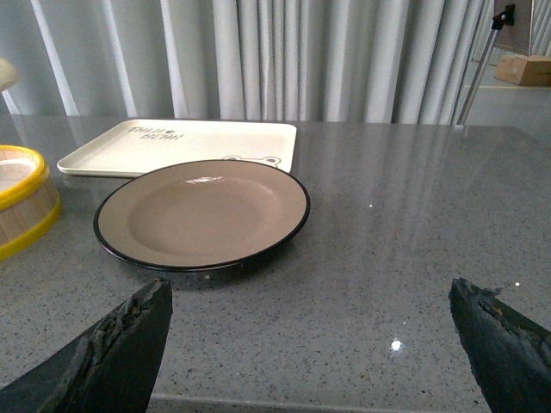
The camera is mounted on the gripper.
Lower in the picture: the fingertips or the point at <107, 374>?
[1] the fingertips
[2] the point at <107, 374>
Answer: 2
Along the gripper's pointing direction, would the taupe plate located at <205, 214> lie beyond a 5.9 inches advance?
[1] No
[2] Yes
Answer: 2
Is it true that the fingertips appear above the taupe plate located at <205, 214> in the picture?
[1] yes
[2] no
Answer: 2
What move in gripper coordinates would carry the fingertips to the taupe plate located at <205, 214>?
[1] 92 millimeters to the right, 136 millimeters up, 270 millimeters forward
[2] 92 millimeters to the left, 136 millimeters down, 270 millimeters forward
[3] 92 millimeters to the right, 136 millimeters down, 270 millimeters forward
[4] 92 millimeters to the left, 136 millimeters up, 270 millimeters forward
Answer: 2
